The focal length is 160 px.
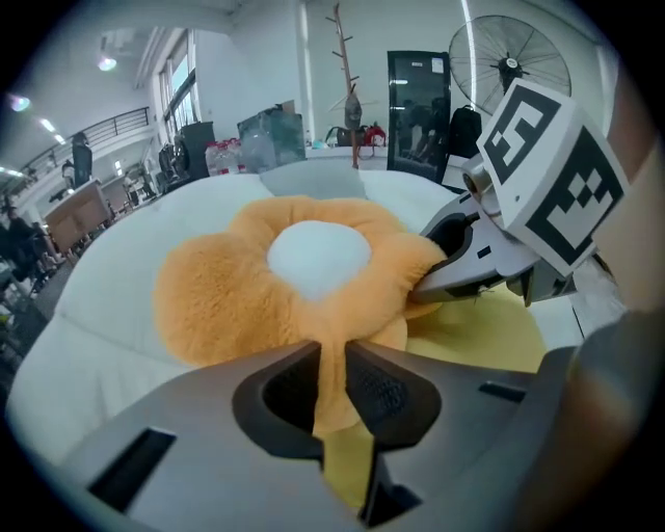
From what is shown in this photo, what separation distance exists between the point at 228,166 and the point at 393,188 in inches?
79.11

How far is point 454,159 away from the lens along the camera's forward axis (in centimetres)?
108.5

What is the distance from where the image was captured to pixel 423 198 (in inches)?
12.79

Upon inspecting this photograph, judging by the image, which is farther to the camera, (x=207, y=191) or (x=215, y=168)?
(x=215, y=168)

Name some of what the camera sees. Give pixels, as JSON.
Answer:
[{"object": "standing fan", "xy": [508, 62]}]

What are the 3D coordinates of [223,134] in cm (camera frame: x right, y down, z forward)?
(-187.8, -222.4, 197.4)

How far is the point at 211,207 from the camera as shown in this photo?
250mm

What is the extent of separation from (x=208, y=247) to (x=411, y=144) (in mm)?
1242

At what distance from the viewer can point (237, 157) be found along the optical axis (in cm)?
154.5

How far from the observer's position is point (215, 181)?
29.8 centimetres

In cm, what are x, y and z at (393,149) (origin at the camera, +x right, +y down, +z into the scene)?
(42.6, -77.7, 91.0)

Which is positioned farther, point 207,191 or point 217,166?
point 217,166

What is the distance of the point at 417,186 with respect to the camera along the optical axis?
35.3cm

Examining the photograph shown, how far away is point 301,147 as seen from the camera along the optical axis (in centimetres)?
160.3

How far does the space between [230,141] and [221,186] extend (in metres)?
2.020

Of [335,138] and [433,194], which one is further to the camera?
[335,138]

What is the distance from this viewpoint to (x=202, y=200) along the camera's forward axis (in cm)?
25.2

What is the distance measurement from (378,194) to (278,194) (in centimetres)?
24.9
